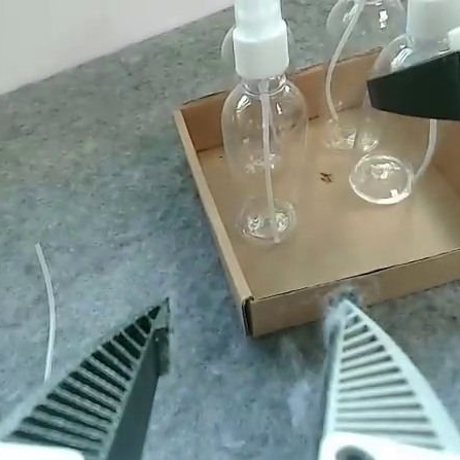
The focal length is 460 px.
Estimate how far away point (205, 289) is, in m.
0.266
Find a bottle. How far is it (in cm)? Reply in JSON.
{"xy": [263, 110], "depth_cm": 21.1}
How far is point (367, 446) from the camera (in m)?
0.075
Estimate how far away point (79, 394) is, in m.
0.095
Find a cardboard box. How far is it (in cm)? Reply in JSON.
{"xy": [447, 234], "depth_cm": 26.0}
